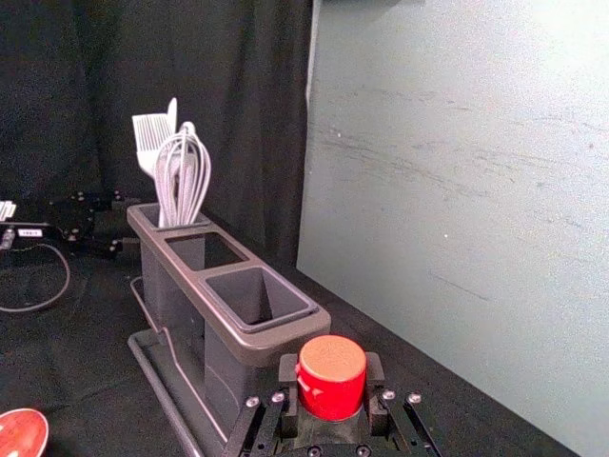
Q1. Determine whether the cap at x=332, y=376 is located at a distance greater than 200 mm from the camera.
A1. Nope.

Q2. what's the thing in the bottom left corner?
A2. a shiny red rounded object, partly cut off

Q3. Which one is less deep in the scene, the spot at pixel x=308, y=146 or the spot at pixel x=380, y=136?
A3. spot at pixel x=380, y=136

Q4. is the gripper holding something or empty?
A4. It's holding something, a red cylindrical object is between its fingers.

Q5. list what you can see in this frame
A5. A utensil caddy with a whisk and other light-coloured utensils, a red cylinder in the gripper, a red rounded object, a cable, some black hardware, a dark curtain and a grey panel.

